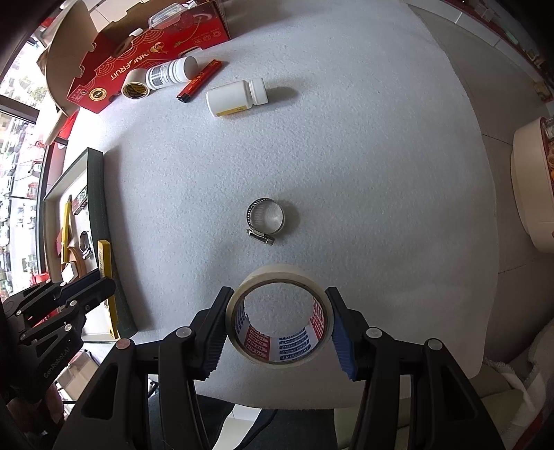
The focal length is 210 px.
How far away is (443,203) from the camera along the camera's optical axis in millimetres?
212

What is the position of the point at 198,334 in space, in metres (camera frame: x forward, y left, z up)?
(0.077, 0.033, -0.040)

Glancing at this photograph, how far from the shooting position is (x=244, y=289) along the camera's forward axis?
9.5 centimetres

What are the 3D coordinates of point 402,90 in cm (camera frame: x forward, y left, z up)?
(21.0, -17.3, 20.5)

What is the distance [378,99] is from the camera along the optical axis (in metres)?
0.214

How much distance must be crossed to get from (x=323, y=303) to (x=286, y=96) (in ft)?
0.796

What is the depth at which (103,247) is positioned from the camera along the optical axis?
14.7 cm

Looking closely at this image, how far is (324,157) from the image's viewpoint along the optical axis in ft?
0.729

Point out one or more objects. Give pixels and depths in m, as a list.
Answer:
- metal hose clamp [265,219]: 0.227 m
- cream tape roll [279,318]: 0.231 m

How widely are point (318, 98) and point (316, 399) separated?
15.74 inches

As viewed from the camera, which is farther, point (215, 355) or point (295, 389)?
point (295, 389)

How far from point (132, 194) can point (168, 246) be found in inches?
3.85

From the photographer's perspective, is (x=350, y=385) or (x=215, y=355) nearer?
(x=215, y=355)

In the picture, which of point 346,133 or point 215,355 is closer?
point 215,355

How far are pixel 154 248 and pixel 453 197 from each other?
39.9cm

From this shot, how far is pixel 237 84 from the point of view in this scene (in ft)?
0.627

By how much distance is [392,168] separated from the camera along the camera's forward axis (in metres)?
0.216

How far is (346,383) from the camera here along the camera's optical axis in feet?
0.747
